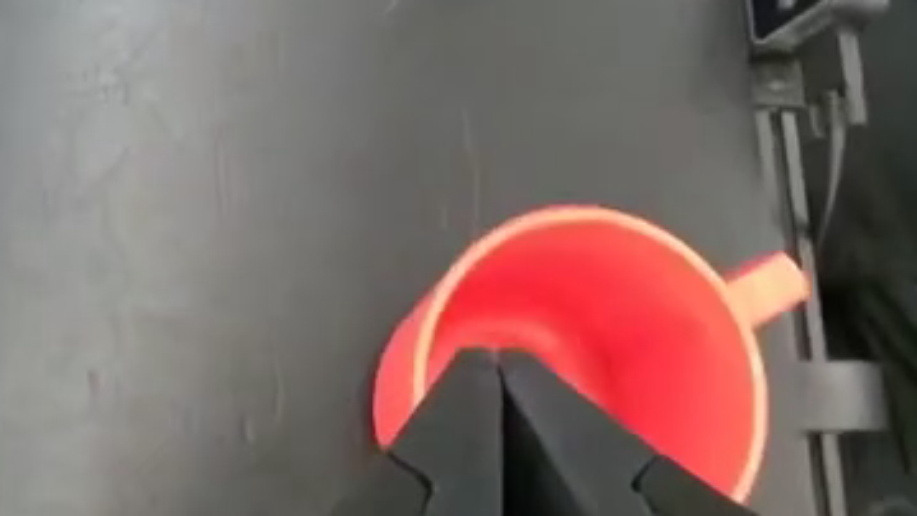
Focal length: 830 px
If I crop the image to keep only what lies left of the gripper, will the handle at (767, 287) still be in the crop?
no
Measured horizontally, which is nearer the left border of the photo: the red mug at (581, 287) or the handle at (767, 287)?
the red mug
